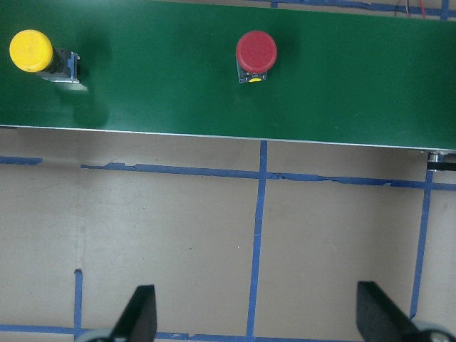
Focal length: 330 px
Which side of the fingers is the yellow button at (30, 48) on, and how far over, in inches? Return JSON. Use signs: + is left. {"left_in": 7.7}
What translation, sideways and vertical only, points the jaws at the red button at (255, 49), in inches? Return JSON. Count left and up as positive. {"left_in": -0.5, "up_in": 6.2}
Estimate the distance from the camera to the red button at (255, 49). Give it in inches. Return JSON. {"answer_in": 12.7}
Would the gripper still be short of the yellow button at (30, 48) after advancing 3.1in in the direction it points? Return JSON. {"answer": true}
